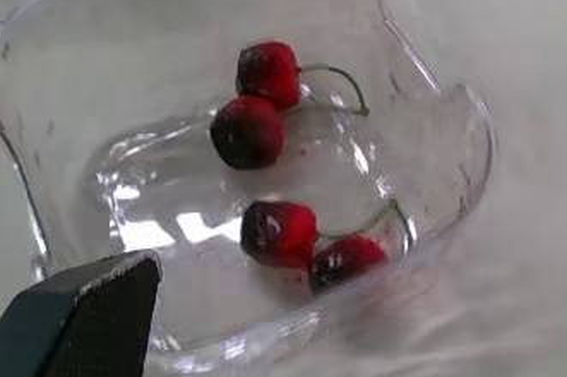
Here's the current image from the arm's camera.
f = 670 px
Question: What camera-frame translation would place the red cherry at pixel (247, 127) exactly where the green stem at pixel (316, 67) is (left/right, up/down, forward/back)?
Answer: Right: 2.8 centimeters / up: 3.3 centimeters / forward: 3.8 centimeters.

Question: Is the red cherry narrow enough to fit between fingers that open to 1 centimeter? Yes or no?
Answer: No.

